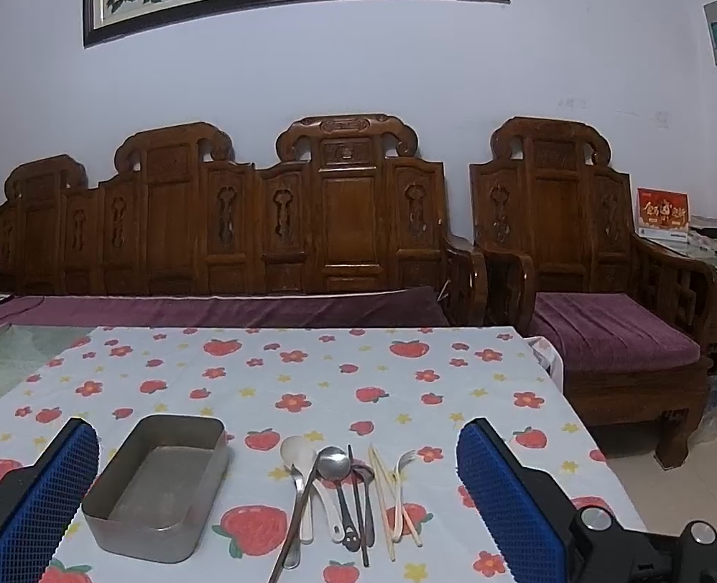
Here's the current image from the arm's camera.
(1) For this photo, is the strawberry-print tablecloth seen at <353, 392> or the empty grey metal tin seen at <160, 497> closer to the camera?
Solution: empty grey metal tin
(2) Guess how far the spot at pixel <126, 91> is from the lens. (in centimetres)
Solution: 155.1
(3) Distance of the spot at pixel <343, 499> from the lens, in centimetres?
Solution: 47.1
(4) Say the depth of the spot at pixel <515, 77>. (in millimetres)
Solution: 1505
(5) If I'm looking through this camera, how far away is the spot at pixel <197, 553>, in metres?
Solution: 0.379
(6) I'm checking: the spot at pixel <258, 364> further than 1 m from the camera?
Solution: No.
